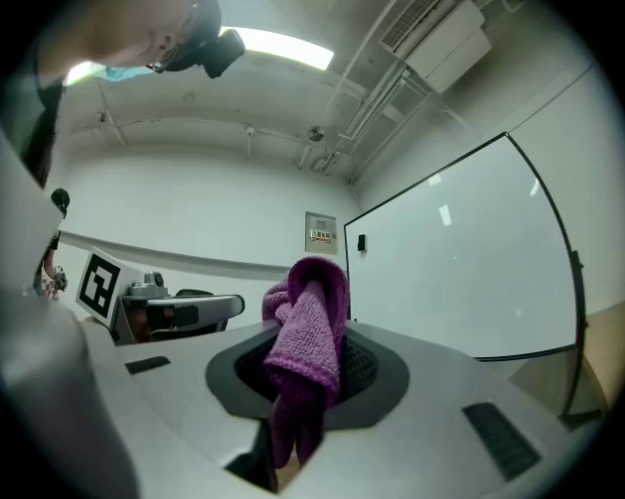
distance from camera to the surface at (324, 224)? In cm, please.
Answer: 201.5 cm
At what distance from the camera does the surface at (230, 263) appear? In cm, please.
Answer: 152.2 cm
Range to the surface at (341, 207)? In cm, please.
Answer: 218.8 cm
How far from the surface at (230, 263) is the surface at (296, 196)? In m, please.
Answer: 1.192 m
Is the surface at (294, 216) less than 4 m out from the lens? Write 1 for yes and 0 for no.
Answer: 1
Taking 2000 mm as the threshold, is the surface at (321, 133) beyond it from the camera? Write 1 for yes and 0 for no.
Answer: 0
